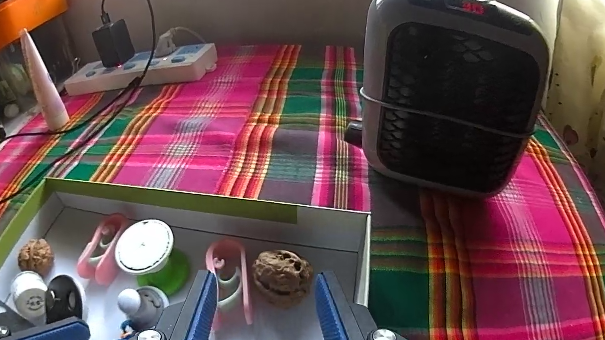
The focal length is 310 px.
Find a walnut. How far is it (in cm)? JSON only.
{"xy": [283, 275], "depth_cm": 13.8}
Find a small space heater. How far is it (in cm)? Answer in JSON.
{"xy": [457, 66], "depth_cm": 12.8}
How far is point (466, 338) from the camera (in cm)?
12.6
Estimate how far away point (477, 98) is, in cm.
13.2
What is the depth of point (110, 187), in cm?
18.8
